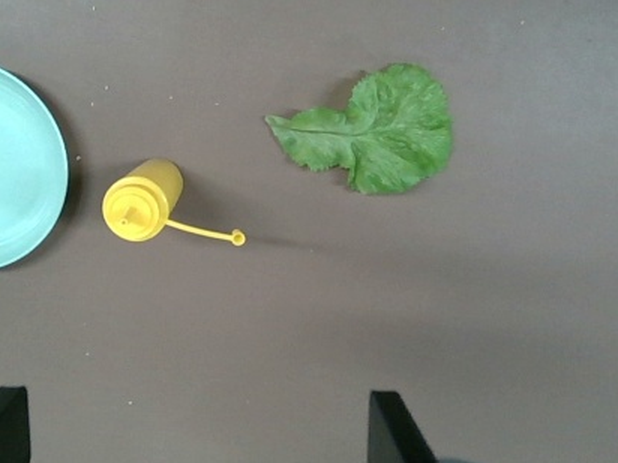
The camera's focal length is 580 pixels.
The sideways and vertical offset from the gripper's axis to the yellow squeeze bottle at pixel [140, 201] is 5.8 centimetres left and 2.5 centimetres up.
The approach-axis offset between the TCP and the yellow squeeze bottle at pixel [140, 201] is 24.6 centimetres.
